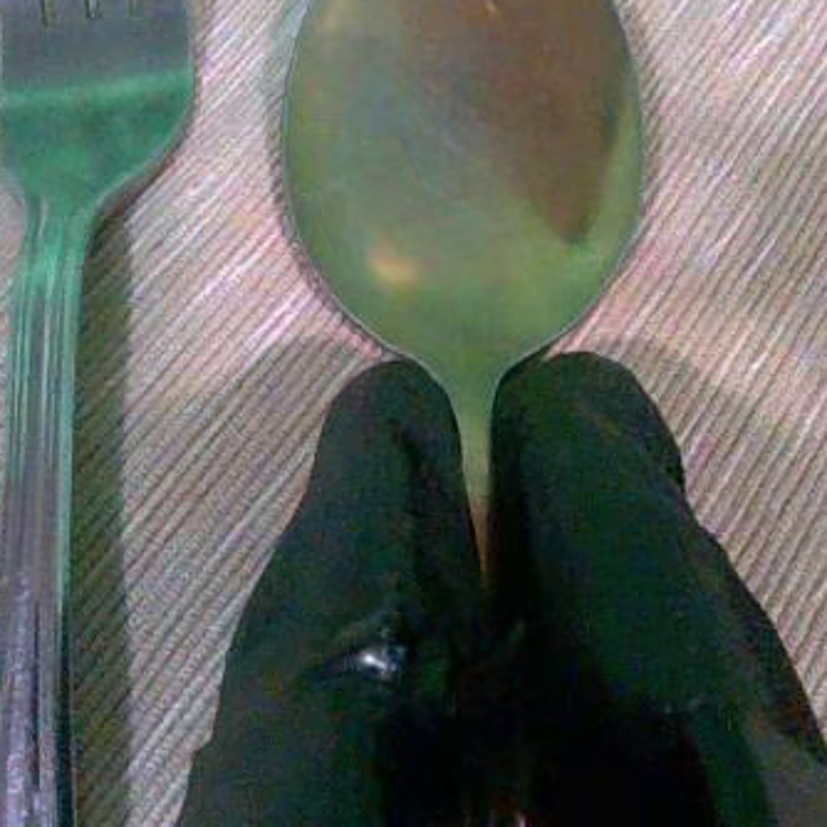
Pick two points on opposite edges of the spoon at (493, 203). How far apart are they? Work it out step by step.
Actual size ≈ 4.1 cm
Edge pixels: (286, 102), (617, 264)
Size in the image = √((617 - 286)² + (264 - 102)²) = 369 px
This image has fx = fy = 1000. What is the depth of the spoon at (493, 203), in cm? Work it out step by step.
Distance from the camera = focal length · actual size / size in the image = 1000 · 4.1 / 369 = 11.1 cm
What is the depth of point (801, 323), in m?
0.11
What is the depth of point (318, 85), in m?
0.11
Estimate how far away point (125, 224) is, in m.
0.12
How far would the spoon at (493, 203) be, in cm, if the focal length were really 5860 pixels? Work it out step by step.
Distance from the camera = focal length · actual size / size in the image = 5860 · 4.1 / 369 = 65.1 cm
